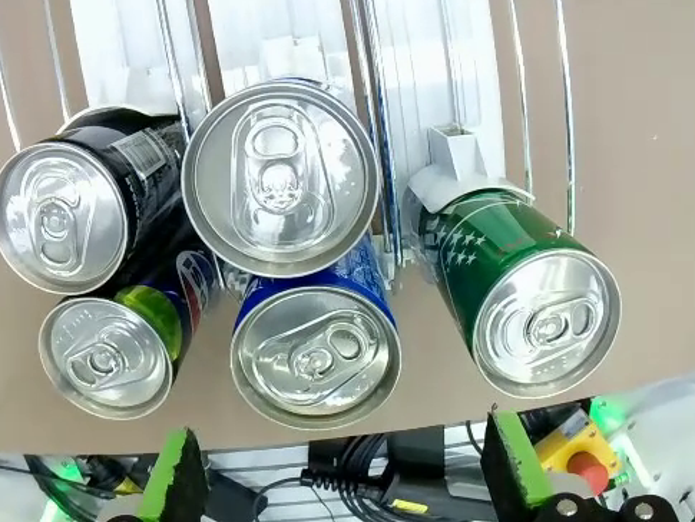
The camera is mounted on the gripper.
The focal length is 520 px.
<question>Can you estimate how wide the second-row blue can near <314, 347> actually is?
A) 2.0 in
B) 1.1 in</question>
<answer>A) 2.0 in</answer>
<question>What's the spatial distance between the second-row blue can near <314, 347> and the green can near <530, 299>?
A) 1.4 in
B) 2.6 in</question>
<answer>B) 2.6 in</answer>
